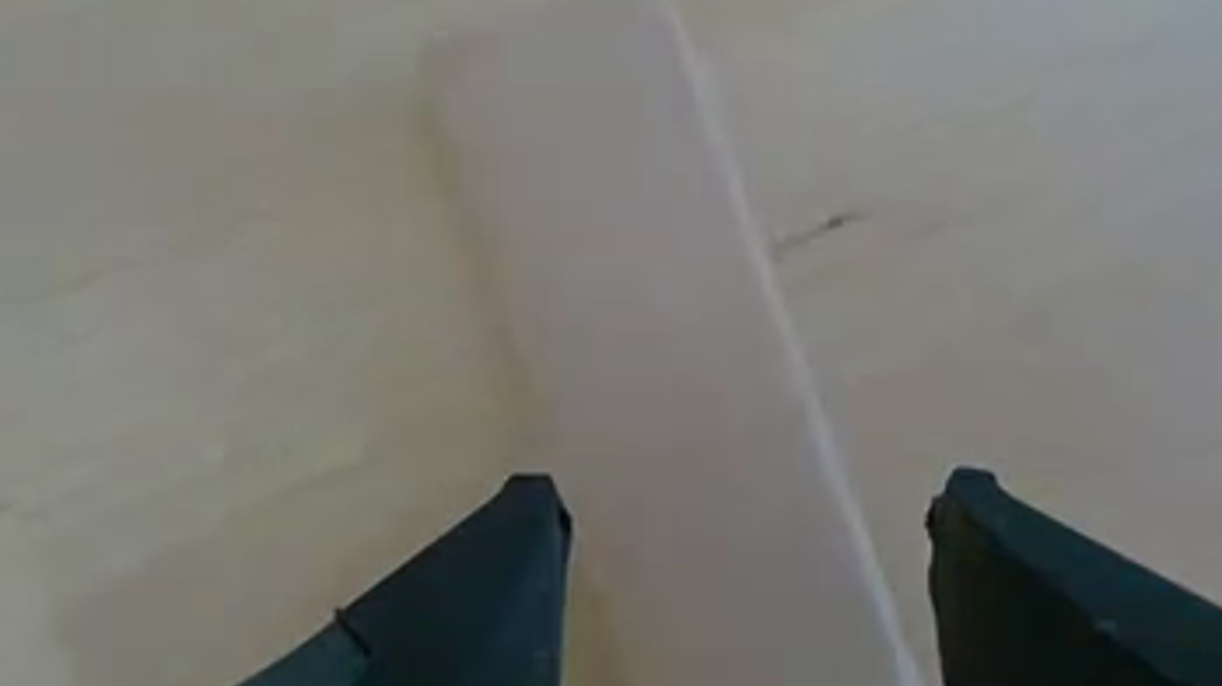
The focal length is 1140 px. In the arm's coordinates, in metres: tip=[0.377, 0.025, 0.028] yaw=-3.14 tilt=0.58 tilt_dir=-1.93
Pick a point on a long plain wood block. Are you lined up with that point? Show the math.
Long plain wood block: at (653, 362)
Where the gripper would land: (654, 541)
Offset right in the picture ≈ -0.001 m
Offset up in the picture ≈ 0.022 m
Picture right, in the arm's axes = (cos(yaw), sin(yaw)) = (cos(-3.14), sin(-3.14)) = (-1.000, -0.002)
Picture up, in the arm's axes = (-sin(yaw), cos(yaw)) = (0.002, -1.000)
Move = offset right · picture right + offset up · picture up = -0.001 · (-1.000, -0.002) + 0.022 · (0.002, -1.000) = (0.001, -0.022) m
Target = tip + move = (0.377, 0.025) + (0.001, -0.022) = (0.378, 0.003) m
Length of the move = √(0.001² + (-0.022)²) = 0.022 m
Lined up (within 0.02 m)? 0.022 ≥ 0.02, so no
